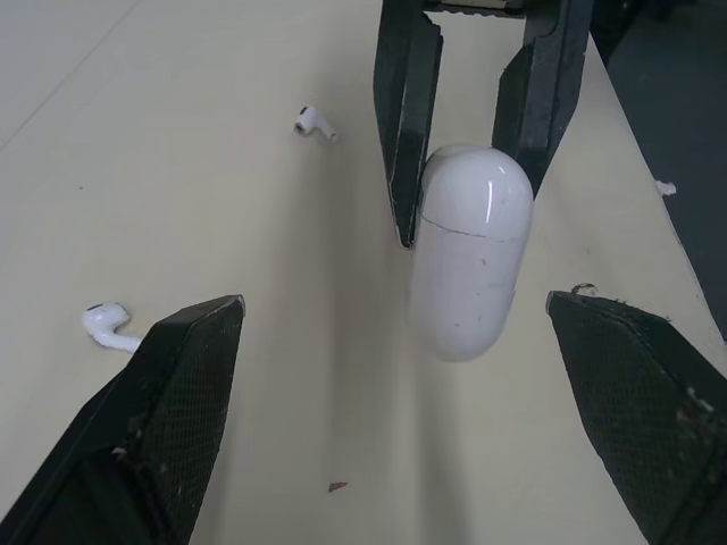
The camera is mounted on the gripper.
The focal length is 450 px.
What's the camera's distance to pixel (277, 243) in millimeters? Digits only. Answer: 223
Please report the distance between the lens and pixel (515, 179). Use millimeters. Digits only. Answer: 82
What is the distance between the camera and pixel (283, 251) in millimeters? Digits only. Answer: 220
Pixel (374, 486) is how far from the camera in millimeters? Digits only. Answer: 158
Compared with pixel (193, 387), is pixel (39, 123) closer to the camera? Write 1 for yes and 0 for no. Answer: 0
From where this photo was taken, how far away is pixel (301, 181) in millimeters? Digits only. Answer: 251
